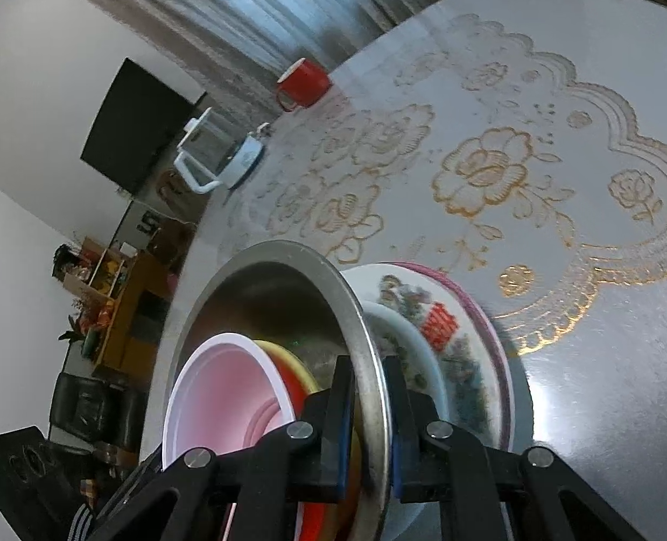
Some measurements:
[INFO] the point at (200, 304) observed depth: 19 centimetres
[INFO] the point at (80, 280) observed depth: 244 centimetres
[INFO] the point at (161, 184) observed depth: 222 centimetres
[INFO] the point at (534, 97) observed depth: 22 centimetres
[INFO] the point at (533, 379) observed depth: 14 centimetres
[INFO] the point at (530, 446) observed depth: 12 centimetres
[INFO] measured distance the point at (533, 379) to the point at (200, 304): 19 centimetres
